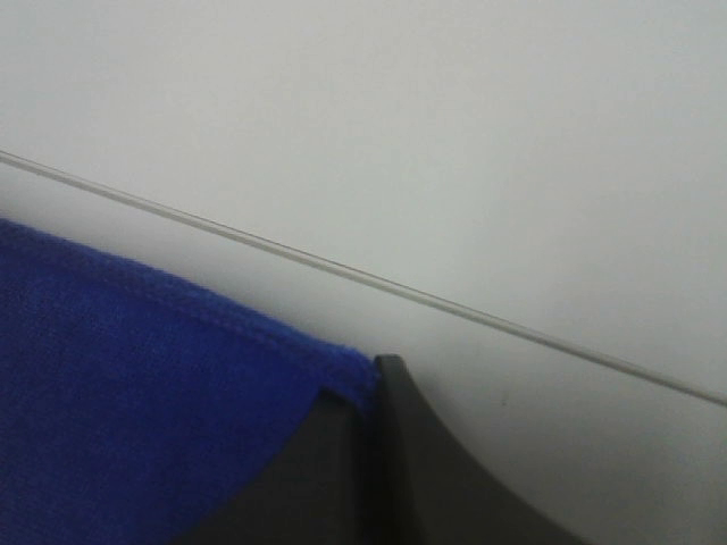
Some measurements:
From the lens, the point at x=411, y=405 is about 3.7 in away.
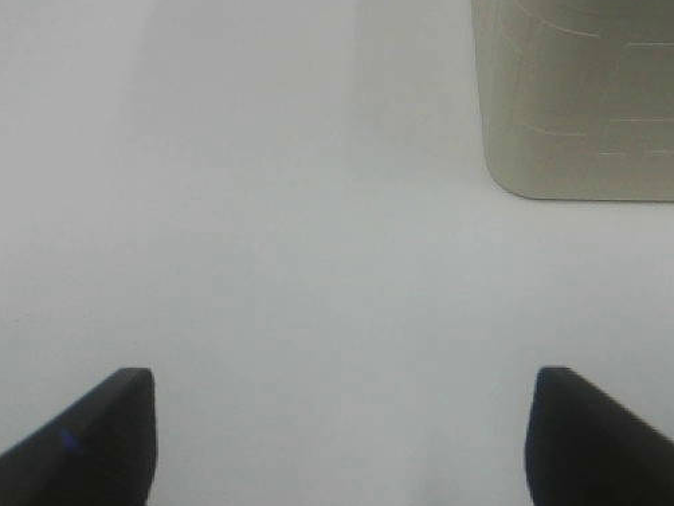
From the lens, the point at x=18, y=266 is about 15.2 in away.
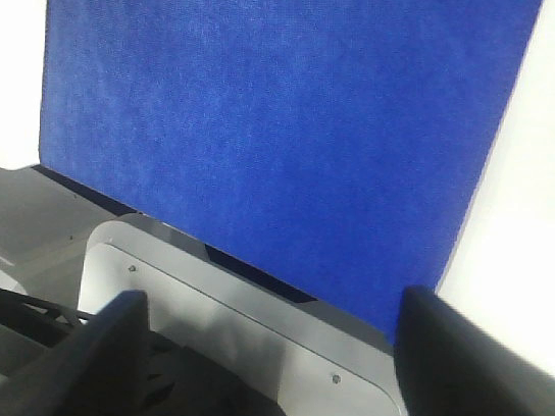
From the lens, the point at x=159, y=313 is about 25.8 in away.
